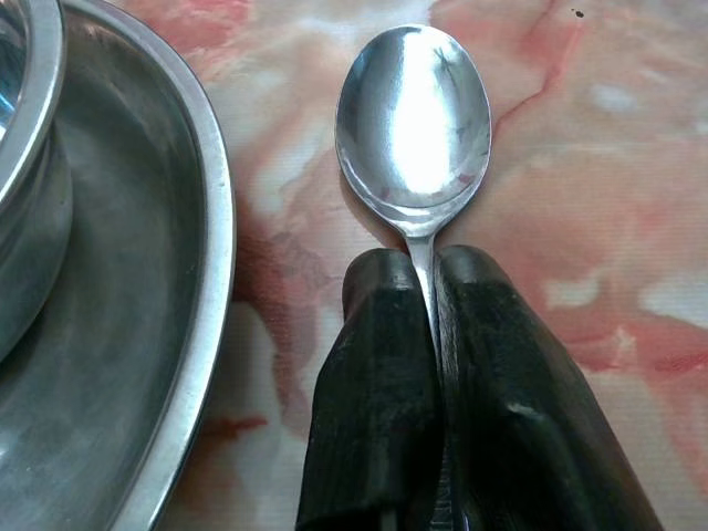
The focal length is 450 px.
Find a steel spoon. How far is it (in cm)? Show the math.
Location: (415, 116)
Edge pixels: (342, 171), (467, 202)
Apparent span = sqrt((467 - 342)**2 + (202 - 171)**2) = 129 px
Actual span ~ 3.3 cm
Distance from the camera = focal length * actual span / apparent span = 450 * 3.3 / 129 = 11.5 cm
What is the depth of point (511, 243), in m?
0.109
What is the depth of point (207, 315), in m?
0.070
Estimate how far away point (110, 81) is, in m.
0.118
